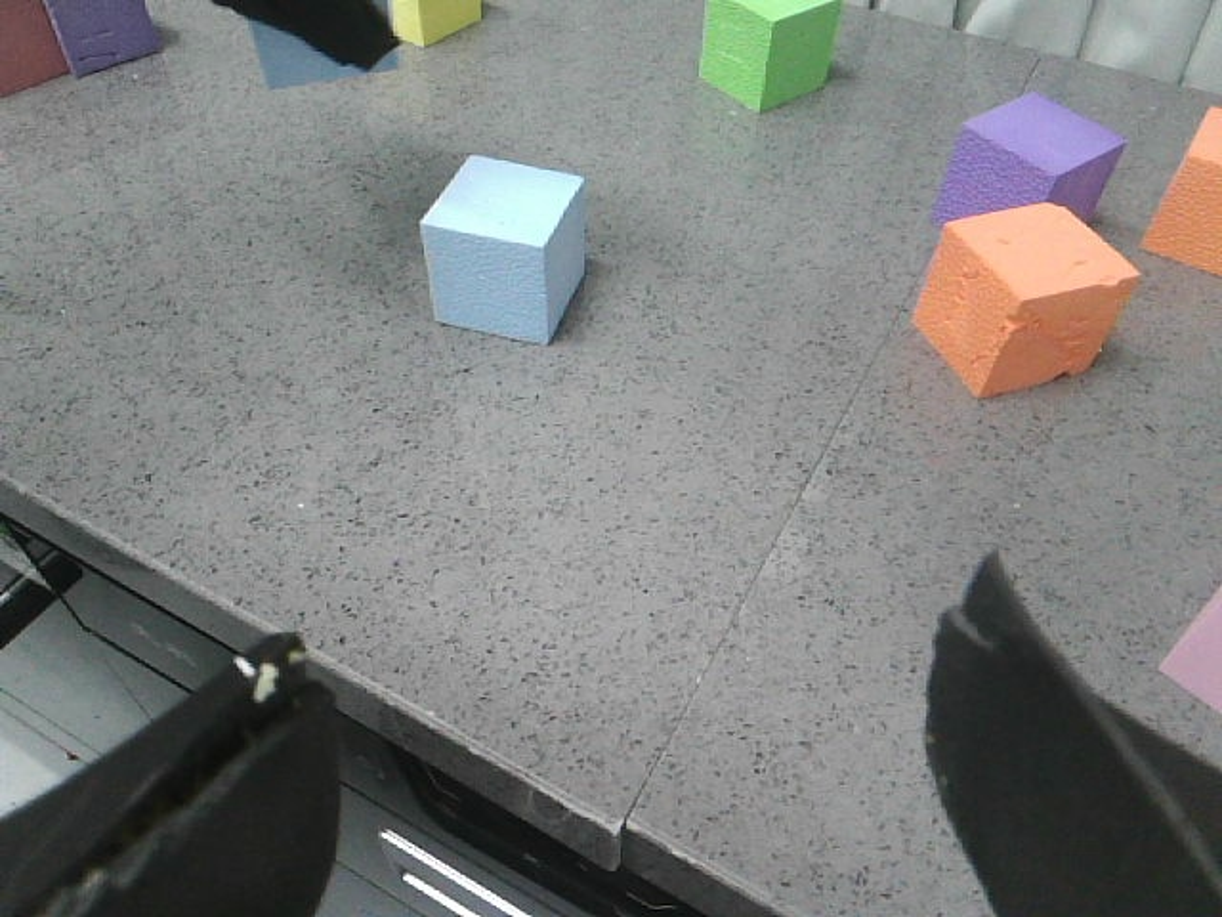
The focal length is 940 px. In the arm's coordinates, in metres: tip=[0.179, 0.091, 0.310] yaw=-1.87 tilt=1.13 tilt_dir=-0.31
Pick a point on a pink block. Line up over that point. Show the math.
Pink block: pixel (1194, 663)
Spot straight below the gripper: below the picture
Gap right in the picture ≈ 0.205 m
Gap up in the picture ≈ 0.118 m
Picture right, in the arm's axes = (cos(yaw), sin(yaw)) = (cos(-1.87), sin(-1.87)) = (-0.295, -0.956)
Picture up, in the arm's axes = (-sin(yaw), cos(yaw)) = (0.956, -0.295)
Move = gap right · picture right + gap up · picture up = 0.205 · (-0.295, -0.956) + 0.118 · (0.956, -0.295) = (0.052, -0.231) m
Target = tip + move = (0.179, 0.091) + (0.052, -0.231) = (0.231, -0.140) m
Length of the move = √(0.052² + (-0.231)²) = 0.237 m
Lined up to begin with (within 0.02 m)? 0.237 ≥ 0.02, so no
